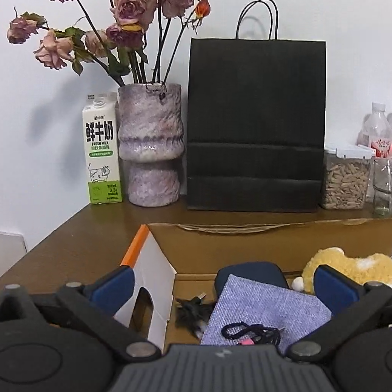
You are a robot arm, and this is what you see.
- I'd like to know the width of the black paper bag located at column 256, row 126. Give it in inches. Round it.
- 10 in
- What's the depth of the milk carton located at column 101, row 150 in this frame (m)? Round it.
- 0.55 m
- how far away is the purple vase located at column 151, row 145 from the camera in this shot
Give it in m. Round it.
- 0.51 m
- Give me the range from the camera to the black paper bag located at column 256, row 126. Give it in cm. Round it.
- 51 cm
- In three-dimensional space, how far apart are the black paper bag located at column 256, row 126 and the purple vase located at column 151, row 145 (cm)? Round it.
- 20 cm
